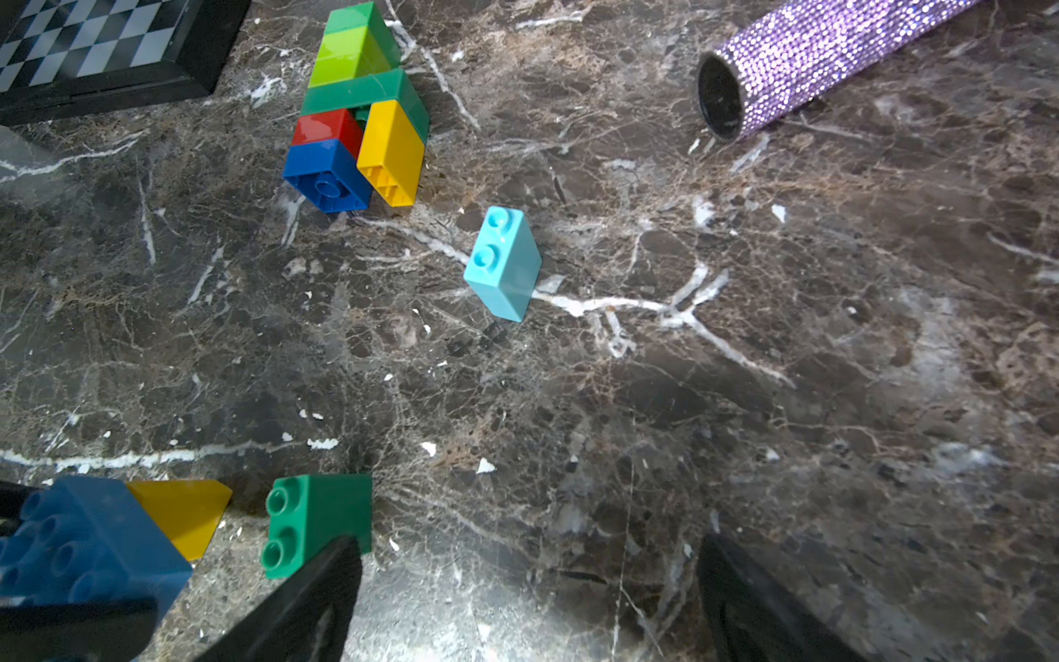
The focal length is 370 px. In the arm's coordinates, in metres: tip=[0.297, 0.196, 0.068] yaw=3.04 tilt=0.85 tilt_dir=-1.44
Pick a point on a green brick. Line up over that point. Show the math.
Green brick: at (317, 508)
Where the gripper would land: (562, 529)
Gap right in the image ≈ -0.087 m
Gap up in the image ≈ 0.007 m
Image right, in the arm's axes = (cos(yaw), sin(yaw)) = (cos(3.04), sin(3.04)) = (-0.995, 0.101)
Image up, in the arm's axes = (-sin(yaw), cos(yaw)) = (-0.101, -0.995)
Move = gap right * image right + gap up * image up = -0.087 * (-0.995, 0.101) + 0.007 * (-0.101, -0.995) = (0.086, -0.016) m
New position = tip + move = (0.297, 0.196) + (0.086, -0.016) = (0.383, 0.180) m
Length of the move = sqrt(0.086^2 + (-0.016)^2) = 0.087 m
Lined up to begin with (within 0.02 m)? 0.087 >= 0.02, so no
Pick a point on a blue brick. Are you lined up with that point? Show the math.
Blue brick: at (502, 270)
Where the gripper would land: (562, 529)
Gap right in the image ≈ -0.014 m
Gap up in the image ≈ 0.088 m
Image right, in the arm's axes = (cos(yaw), sin(yaw)) = (cos(3.04), sin(3.04)) = (-0.995, 0.101)
Image up, in the arm's axes = (-sin(yaw), cos(yaw)) = (-0.101, -0.995)
Move = gap right * image right + gap up * image up = -0.014 * (-0.995, 0.101) + 0.088 * (-0.101, -0.995) = (0.005, -0.089) m
New position = tip + move = (0.297, 0.196) + (0.005, -0.089) = (0.302, 0.107) m
Length of the move = sqrt(0.005^2 + (-0.089)^2) = 0.089 m
Lined up (within 0.02 m)? 0.089 >= 0.02, so no
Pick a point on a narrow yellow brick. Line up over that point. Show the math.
Narrow yellow brick: at (391, 148)
Where the gripper would land: (562, 529)
Gap right in the image ≈ -0.077 m
Gap up in the image ≈ 0.168 m
Image right, in the arm's axes = (cos(yaw), sin(yaw)) = (cos(3.04), sin(3.04)) = (-0.995, 0.101)
Image up, in the arm's axes = (-sin(yaw), cos(yaw)) = (-0.101, -0.995)
Move = gap right * image right + gap up * image up = -0.077 * (-0.995, 0.101) + 0.168 * (-0.101, -0.995) = (0.060, -0.175) m
New position = tip + move = (0.297, 0.196) + (0.060, -0.175) = (0.357, 0.021) m
Length of the move = sqrt(0.060^2 + (-0.175)^2) = 0.185 m
Lined up to begin with (within 0.02 m)? 0.185 >= 0.02, so no
